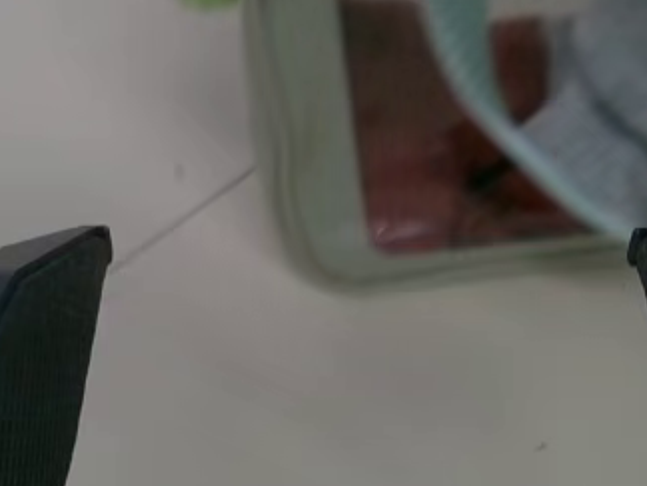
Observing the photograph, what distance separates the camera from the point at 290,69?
21.1 cm

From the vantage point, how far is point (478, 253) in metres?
0.267

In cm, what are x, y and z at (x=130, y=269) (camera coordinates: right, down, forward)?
(-7.2, 0.9, 29.4)

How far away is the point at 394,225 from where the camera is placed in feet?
0.850

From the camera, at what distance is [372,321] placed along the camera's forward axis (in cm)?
27.2

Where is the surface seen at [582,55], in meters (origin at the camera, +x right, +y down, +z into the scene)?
(0.083, -0.060, 0.252)

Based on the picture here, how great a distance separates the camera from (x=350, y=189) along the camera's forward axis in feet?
0.807

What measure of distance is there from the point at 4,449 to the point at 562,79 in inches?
8.74

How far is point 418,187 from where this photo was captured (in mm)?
251

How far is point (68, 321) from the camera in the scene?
86 mm

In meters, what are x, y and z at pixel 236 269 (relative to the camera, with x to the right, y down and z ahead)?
(-0.032, 0.009, 0.290)

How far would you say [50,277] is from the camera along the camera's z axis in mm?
81

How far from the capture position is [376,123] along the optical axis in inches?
9.12
